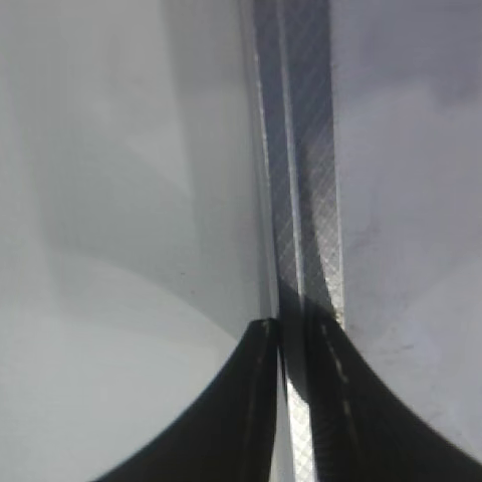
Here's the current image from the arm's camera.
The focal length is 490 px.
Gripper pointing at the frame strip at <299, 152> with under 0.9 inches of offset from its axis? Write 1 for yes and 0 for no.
0
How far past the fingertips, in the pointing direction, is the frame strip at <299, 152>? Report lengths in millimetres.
10
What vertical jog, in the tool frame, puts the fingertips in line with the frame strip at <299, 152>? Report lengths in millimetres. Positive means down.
-51
